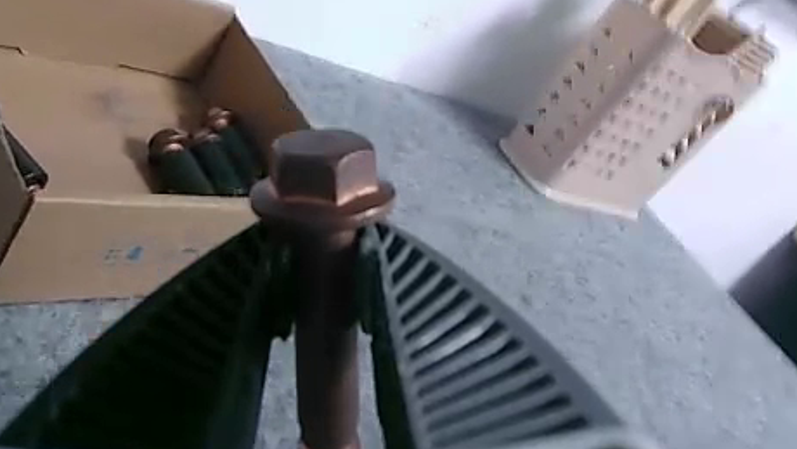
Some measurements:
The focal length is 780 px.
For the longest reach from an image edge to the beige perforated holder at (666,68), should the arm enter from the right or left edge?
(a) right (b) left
b
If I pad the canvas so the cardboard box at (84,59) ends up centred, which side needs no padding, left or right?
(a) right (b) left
a
